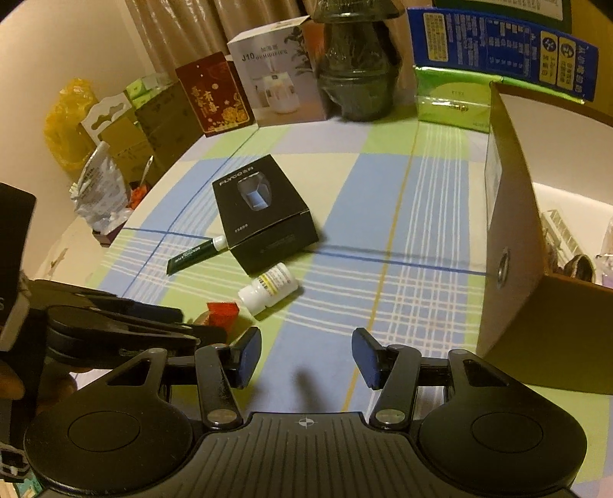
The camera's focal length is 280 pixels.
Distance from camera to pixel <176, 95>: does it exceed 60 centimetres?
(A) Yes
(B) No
A

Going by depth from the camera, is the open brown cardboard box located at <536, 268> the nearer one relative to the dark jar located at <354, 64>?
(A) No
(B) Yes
B

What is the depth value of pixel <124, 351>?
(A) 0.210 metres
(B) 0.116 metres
B

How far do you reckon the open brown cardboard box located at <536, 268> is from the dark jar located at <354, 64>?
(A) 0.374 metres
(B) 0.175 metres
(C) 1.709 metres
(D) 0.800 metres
A

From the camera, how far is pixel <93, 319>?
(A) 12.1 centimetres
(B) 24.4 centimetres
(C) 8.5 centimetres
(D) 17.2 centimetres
A

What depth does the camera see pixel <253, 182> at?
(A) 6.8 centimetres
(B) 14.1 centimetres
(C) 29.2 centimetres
C

